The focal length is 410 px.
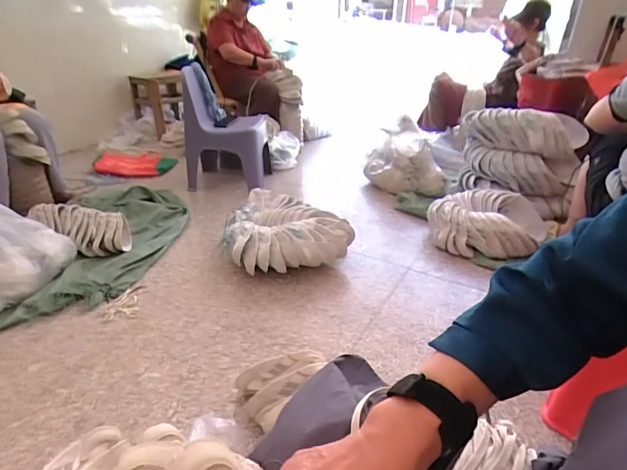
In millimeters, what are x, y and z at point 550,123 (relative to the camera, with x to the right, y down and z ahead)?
(1024, -484, 1785)

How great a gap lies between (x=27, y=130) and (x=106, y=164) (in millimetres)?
754

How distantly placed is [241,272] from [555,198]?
1.36 m

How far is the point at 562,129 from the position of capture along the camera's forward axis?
1.81 meters

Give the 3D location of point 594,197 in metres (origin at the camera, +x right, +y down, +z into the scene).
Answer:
(0.873, -0.118, 1.281)

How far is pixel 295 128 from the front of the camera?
2.84m

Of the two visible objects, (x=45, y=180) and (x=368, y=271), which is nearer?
(x=368, y=271)

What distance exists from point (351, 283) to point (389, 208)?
2.153 ft

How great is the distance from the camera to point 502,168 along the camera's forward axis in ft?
6.08

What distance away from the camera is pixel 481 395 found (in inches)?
12.12

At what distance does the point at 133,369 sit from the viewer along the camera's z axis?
1.08 meters

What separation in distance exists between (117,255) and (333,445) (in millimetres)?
1418

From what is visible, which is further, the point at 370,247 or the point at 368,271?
the point at 370,247

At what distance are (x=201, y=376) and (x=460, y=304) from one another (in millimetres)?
852

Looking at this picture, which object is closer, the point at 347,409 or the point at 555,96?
the point at 347,409

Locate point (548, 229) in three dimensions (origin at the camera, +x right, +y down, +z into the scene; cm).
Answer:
(98.4, -2.2, 172.6)

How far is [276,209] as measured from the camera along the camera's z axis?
1609 millimetres

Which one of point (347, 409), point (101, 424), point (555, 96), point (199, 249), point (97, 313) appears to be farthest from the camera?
point (555, 96)

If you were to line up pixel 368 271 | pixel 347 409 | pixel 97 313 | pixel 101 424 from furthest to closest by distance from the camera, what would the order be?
pixel 368 271 > pixel 97 313 > pixel 101 424 > pixel 347 409

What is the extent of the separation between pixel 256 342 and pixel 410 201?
3.624ft

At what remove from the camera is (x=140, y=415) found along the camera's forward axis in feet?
3.12

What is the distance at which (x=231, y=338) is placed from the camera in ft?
3.87

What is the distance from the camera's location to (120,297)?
132.7cm
